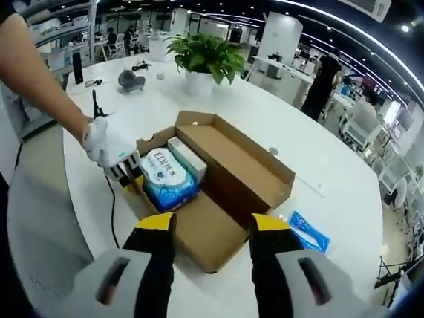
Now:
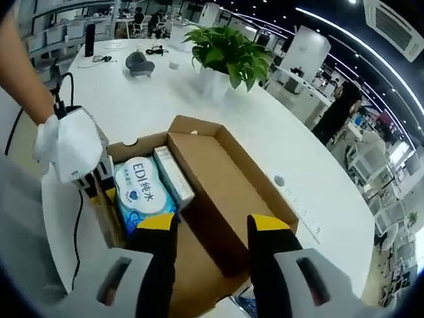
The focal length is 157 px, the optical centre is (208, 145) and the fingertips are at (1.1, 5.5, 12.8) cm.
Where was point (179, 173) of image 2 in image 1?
[191, 153]
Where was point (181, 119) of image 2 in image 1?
[183, 114]
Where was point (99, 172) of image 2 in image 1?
[129, 162]
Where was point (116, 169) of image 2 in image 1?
[141, 160]
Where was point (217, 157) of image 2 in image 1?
[218, 139]
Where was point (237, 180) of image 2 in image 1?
[238, 153]
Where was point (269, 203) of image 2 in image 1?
[269, 167]
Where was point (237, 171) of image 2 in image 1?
[237, 147]
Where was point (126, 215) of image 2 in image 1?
[157, 191]
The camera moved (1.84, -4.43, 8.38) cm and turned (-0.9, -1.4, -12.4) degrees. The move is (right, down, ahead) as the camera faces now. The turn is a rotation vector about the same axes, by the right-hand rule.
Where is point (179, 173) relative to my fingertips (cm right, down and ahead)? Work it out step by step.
In image 1: (191, 153)
Lens distortion: small
Without the rotation = (191, 153) rotated by (0.9, 1.4, 12.4) degrees = (194, 147)
Disparity in y = 147 - 173 = -26 px
Pixels from centre = 147 - 145 = 2 px
Depth = (focal length · move down - pixels from centre · move ahead) / disparity = (157 · (-4.43) - 2 · 8.38) / (-26) = (-695.51 - 16.76) / (-26) = -712.27 / (-26) = 27.4 cm
Right of the camera = (x - centre x) · depth / focal length = (179 - 208) · 27.4 / 157 = -5.1 cm
Down from the camera = (y - centre y) · depth / focal length = (173 - 145) · 27.4 / 157 = 4.9 cm
From the fingertips = (right, down, depth) - fingertips = (-5.1, 4.9, 27.4) - (1.1, 5.5, 12.8) = (-6.2, -0.6, 14.6) cm
Between the fingers? no
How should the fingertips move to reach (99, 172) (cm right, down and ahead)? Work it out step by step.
In image 1: (129, 162)
Lens distortion: too large to triangulate
Depth ≈ 19.5 cm
Right of the camera ≈ -16.7 cm
Down from the camera ≈ 4.1 cm
From the fingertips = (right, down, depth) - fingertips = (-16.7, 4.1, 19.5) - (1.1, 5.5, 12.8) = (-17.8, -1.4, 6.7) cm
Between the fingers? no
